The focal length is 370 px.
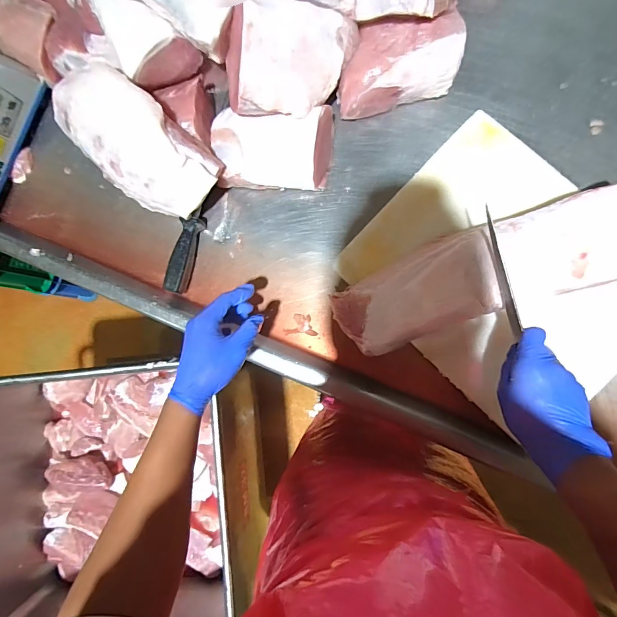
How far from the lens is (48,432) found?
112.3cm

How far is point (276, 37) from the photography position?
1.523 feet

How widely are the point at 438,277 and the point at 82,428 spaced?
1.165 meters

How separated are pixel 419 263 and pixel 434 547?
12.40 inches

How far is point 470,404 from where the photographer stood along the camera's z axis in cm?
51.2

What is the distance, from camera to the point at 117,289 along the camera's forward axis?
1.890ft

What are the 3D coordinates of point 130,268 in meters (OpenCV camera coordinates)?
(-0.292, -0.065, 0.606)

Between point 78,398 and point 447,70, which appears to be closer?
point 447,70

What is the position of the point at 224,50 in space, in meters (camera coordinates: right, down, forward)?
(-0.113, -0.346, 0.496)

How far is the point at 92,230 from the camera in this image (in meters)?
0.627

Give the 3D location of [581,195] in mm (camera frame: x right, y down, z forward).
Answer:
(329, -136, 446)

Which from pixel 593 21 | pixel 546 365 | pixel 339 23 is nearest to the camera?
pixel 546 365

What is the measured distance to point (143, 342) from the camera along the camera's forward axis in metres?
1.664

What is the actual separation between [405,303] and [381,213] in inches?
6.12

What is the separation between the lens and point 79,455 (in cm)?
106.9

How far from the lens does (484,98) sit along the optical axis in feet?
1.831

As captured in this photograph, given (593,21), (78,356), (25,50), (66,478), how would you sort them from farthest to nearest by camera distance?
1. (78,356)
2. (66,478)
3. (25,50)
4. (593,21)

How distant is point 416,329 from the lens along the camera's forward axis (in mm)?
451

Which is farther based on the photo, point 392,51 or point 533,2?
point 533,2

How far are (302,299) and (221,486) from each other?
433mm

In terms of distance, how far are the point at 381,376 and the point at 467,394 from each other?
0.388 feet

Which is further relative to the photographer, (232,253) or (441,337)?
(232,253)

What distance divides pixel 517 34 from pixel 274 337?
0.590 m
